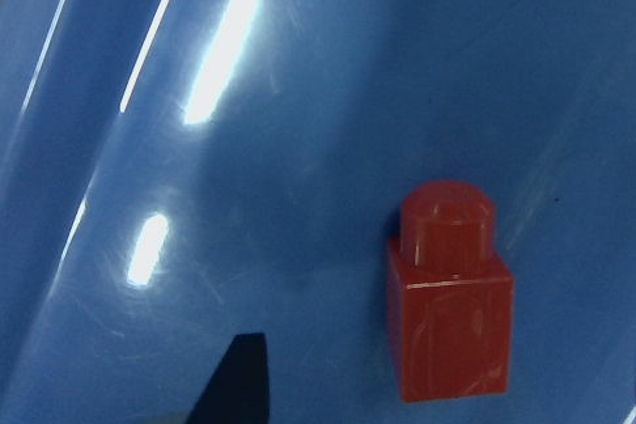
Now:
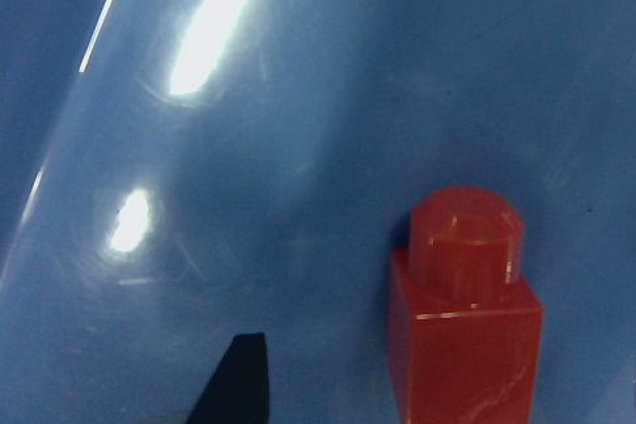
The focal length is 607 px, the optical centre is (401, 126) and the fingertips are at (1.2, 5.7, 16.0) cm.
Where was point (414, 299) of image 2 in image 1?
[404, 272]
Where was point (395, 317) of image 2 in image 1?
[390, 292]
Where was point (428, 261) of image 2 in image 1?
[415, 241]
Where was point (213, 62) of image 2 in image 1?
[232, 81]
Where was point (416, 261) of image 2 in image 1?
[406, 242]
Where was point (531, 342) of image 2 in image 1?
[505, 306]
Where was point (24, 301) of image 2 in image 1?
[75, 291]
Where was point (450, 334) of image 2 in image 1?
[435, 300]
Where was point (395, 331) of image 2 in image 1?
[391, 304]
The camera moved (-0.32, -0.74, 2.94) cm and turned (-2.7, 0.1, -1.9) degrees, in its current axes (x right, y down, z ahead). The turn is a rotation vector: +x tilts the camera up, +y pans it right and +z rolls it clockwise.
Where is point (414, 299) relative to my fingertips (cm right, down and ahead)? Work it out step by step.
In image 1: (404, 272)
Lens distortion: small
Without the rotation = (404, 272) rotated by (2.7, -0.1, 1.9) degrees = (399, 242)
Parallax in y = 242 - 299 = -57 px
Pixels from centre = 242 - 126 = 116 px
Depth = (focal length × move down - pixels from centre × move ahead) / parallax = (607 × (-0.74) - 116 × 2.94) / (-57) = (-449.18 - 341.04) / (-57) = -790.22 / (-57) = 13.9 cm
Right of the camera = (x - centre x) × depth / focal length = (414 - 401) × 13.9 / 607 = 0.3 cm
Down from the camera = (y - centre y) × depth / focal length = (299 - 126) × 13.9 / 607 = 4.0 cm
Offset = (right, down, depth) - fingertips = (0.3, 4.0, 13.9) - (1.2, 5.7, 16.0) = (-0.9, -1.7, -2.1) cm
Is that point where the fingertips would close? no
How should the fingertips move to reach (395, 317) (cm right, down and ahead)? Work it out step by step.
In image 1: (390, 292)
Lens distortion: small
Without the rotation = (390, 292) rotated by (2.7, -0.1, 1.9) degrees = (384, 261)
Parallax in y = 261 - 317 = -56 px
Pixels from centre = 261 - 126 = 135 px
Depth = (focal length × move down - pixels from centre × move ahead) / parallax = (607 × (-0.74) - 135 × 2.94) / (-56) = (-449.18 - 396.9) / (-56) = -846.08 / (-56) = 15.1 cm
Right of the camera = (x - centre x) × depth / focal length = (395 - 401) × 15.1 / 607 = -0.1 cm
Down from the camera = (y - centre y) × depth / focal length = (317 - 126) × 15.1 / 607 = 4.8 cm
Offset = (right, down, depth) - fingertips = (-0.1, 4.8, 15.1) - (1.2, 5.7, 16.0) = (-1.3, -0.9, -0.9) cm
Is that point where the fingertips would close? maybe
